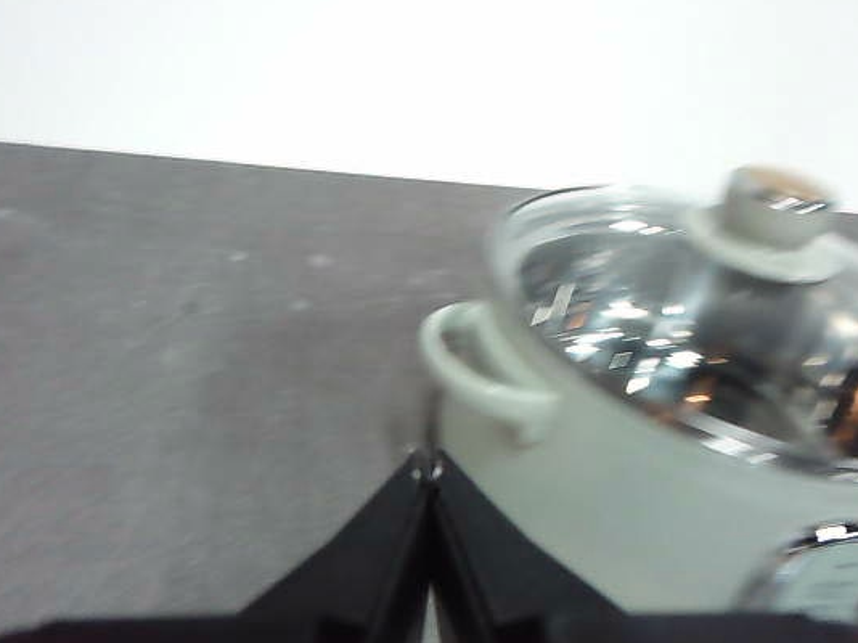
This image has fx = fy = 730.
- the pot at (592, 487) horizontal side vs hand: right
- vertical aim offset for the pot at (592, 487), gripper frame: 85 millimetres down
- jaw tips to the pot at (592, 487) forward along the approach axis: 128 millimetres
